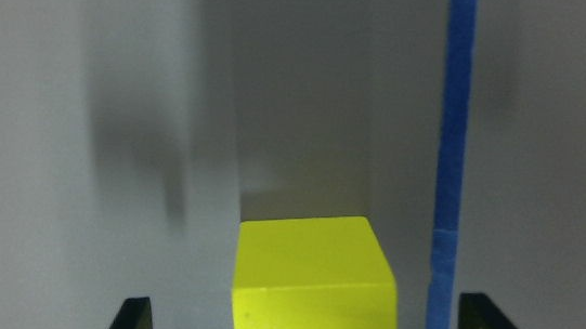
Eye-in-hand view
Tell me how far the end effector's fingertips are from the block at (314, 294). about 1.3 cm
